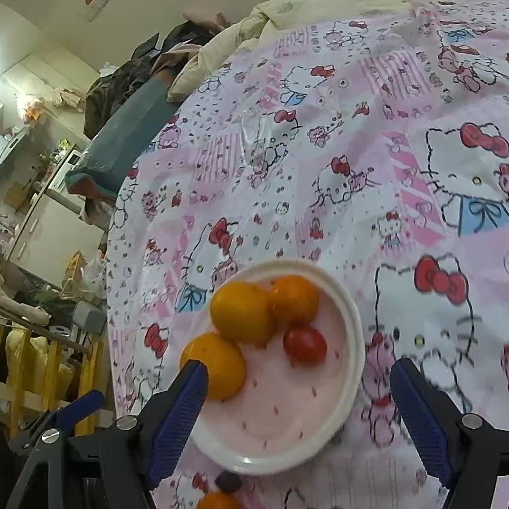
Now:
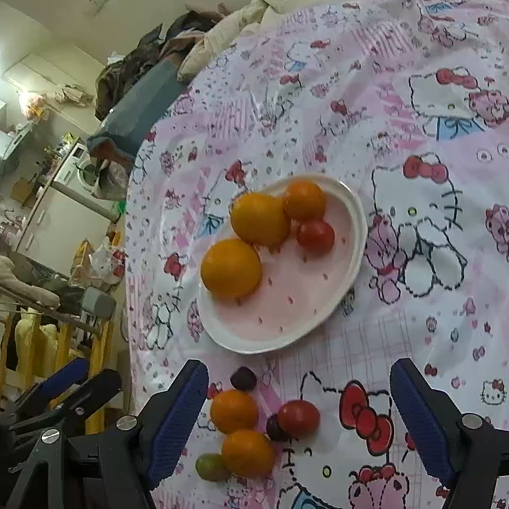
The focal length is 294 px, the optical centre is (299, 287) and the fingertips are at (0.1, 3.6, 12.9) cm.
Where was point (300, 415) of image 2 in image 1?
out of view
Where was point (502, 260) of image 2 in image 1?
out of view
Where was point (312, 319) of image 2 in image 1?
[298, 447]
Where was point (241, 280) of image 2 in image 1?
[223, 383]
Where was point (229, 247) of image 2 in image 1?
[209, 344]
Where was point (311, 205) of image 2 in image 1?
[301, 312]
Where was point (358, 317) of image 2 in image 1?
[346, 452]
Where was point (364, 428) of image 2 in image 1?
out of view
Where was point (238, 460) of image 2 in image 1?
out of view
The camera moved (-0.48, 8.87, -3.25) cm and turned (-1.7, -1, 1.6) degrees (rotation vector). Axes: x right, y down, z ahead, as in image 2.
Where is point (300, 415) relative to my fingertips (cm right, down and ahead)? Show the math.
Match in image 1: out of view, so can't triangulate
Estimated depth ≈ 20.4 cm
Right of the camera ≈ 0.1 cm
Down from the camera ≈ 9.5 cm
Offset = (right, down, depth) − fingertips = (0.1, 9.5, 20.4) − (0.1, 3.6, 12.9) = (0.0, 5.9, 7.5) cm
Between the fingers? no
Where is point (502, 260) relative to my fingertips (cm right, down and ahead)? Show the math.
Match in image 1: out of view, so can't triangulate
Estimated depth ≈ 18.1 cm
Right of the camera ≈ 15.3 cm
Down from the camera ≈ -2.0 cm
Offset = (right, down, depth) − fingertips = (15.3, -2.0, 18.1) − (0.1, 3.6, 12.9) = (15.2, -5.6, 5.2) cm
Between the fingers? no
